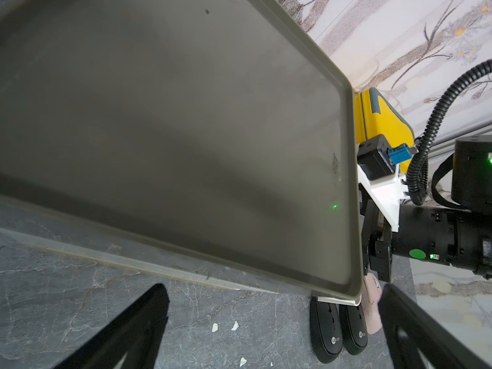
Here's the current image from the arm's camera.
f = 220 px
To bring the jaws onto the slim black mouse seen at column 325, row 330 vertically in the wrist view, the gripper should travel 29.4 cm down.
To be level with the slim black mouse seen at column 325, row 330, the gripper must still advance 14.8 cm.
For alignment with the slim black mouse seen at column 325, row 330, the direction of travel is right.
